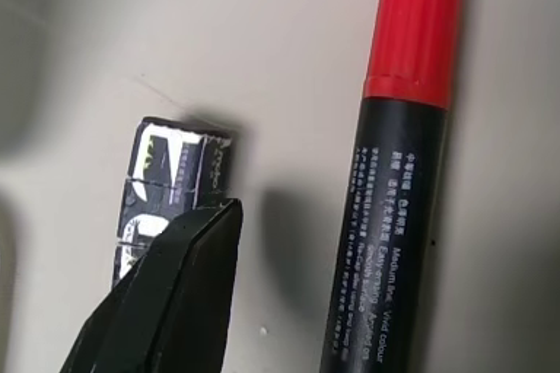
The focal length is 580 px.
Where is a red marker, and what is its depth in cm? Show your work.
Pixel: (393, 187)
Endpoints: (347, 189), (435, 203)
Size in pixels = √((435 - 347)² + (203 - 189)²) = 89 px
Physical size ≈ 1.8 cm
Distance from the camera = focal length × physical size / size in pixels = 580 × 1.8 / 89 = 11.7 cm
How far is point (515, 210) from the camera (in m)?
0.123
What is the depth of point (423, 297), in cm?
12.6
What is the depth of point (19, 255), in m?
0.136
